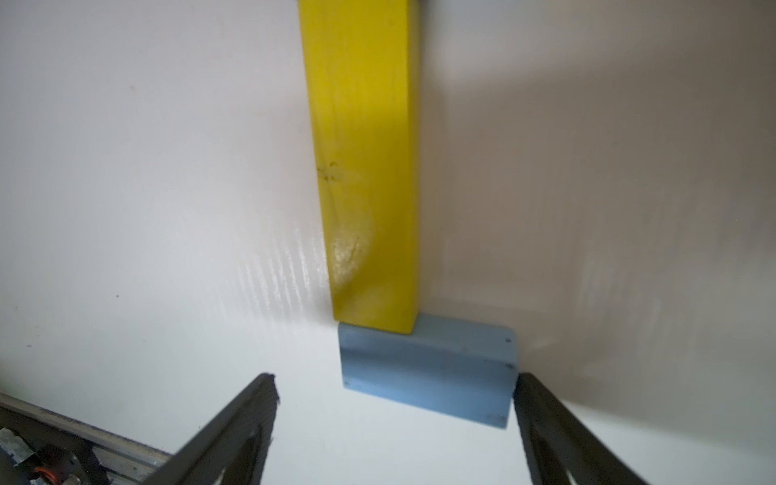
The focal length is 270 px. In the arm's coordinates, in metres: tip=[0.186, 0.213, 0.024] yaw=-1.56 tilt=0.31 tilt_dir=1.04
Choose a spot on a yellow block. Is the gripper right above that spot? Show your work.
Yellow block: pixel (359, 36)
Going straight down, the gripper lands at: (394, 385)
Error right in the image ≈ -0.010 m
Error up in the image ≈ 0.102 m
Image right, in the arm's axes = (cos(yaw), sin(yaw)) = (cos(-1.56), sin(-1.56)) = (0.011, -1.000)
Image up, in the arm's axes = (-sin(yaw), cos(yaw)) = (1.000, 0.011)
Move = error right · image right + error up · image up = -0.010 · (0.011, -1.000) + 0.102 · (1.000, 0.011) = (0.102, 0.011) m
Target = tip + move = (0.186, 0.213) + (0.102, 0.011) = (0.288, 0.224) m
Length of the move = √(0.102² + 0.011²) = 0.103 m
Lined up (within 0.02 m)? 0.103 ≥ 0.02, so no
